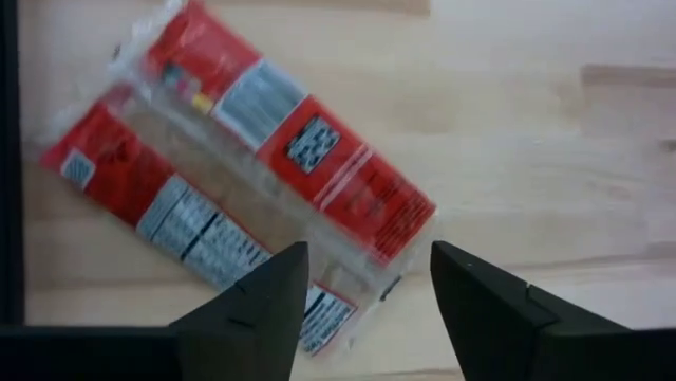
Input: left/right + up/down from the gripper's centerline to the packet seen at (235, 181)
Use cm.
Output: left: 5.9cm, up: 0.7cm
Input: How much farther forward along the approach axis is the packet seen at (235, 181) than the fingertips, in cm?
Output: around 5.2cm
